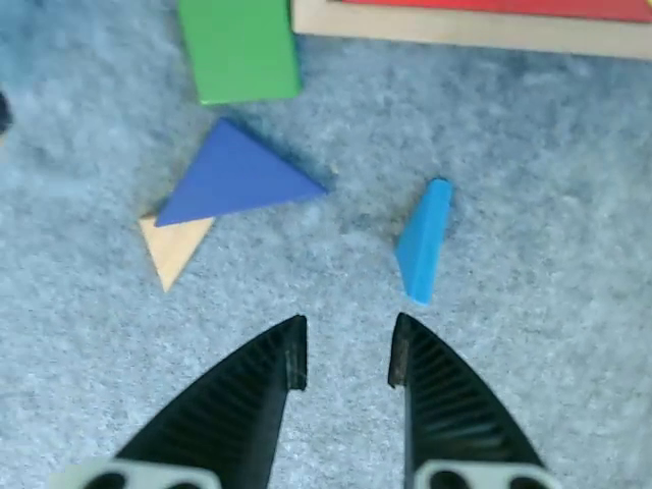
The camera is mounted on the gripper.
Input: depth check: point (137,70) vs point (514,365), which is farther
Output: Point (514,365).
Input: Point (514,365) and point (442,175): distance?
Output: 93 millimeters.
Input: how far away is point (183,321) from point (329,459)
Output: 102 millimeters.
